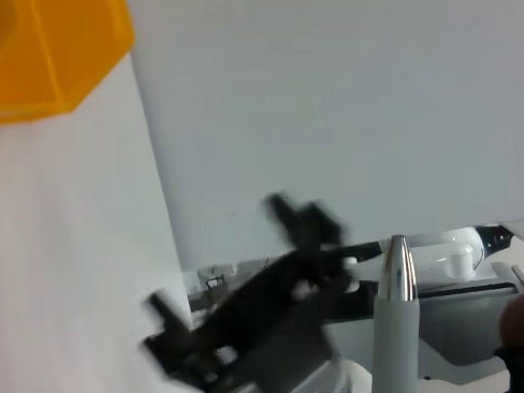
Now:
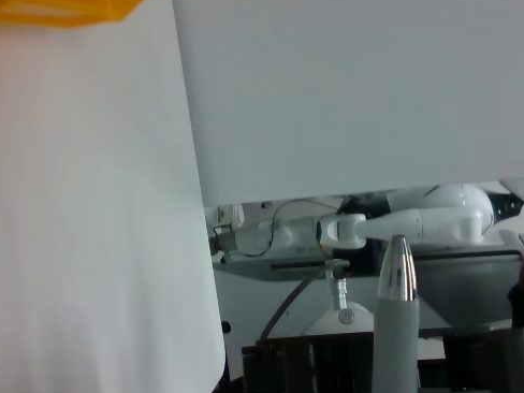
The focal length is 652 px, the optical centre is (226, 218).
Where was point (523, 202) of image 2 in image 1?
[512, 233]
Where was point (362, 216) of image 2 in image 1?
[353, 259]
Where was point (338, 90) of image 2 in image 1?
[304, 151]
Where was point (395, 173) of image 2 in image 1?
[366, 227]
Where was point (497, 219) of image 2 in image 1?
[488, 253]
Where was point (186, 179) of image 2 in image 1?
[160, 247]
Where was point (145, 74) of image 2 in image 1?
[111, 150]
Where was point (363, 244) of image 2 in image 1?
[356, 287]
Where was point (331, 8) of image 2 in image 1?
[289, 73]
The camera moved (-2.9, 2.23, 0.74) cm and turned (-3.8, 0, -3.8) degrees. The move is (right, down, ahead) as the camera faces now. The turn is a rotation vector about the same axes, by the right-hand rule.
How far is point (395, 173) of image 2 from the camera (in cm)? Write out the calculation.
Match in image 1: (366, 227)
Lens distortion: small
With the camera's turn undone = (366, 227) rotated by (3.8, 0, 3.8) degrees = (367, 193)
Shift in x = 367 − 395 = -28 px
Pixels from centre = 367 − 226 = 141 px
Depth = (focal length × move right − pixels from centre × move ahead) / shift = (652 × (-2.9) − 141 × 0.74) / (-28) = (-1890.8 − 104.34) / (-28) = -1995.14 / (-28) = 71.3 cm
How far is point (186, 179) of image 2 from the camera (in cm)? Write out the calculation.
Match in image 1: (160, 247)
Lens distortion: small
With the camera's turn undone = (160, 247) rotated by (3.8, 0, 3.8) degrees = (160, 199)
Shift in x = 160 − 186 = -26 px
Pixels from centre = 160 − 226 = -66 px
Depth = (focal length × move right − pixels from centre × move ahead) / shift = (652 × (-2.9) − (-66) × 0.74) / (-26) = (-1890.8 − (-48.84)) / (-26) = -1841.96 / (-26) = 70.8 cm
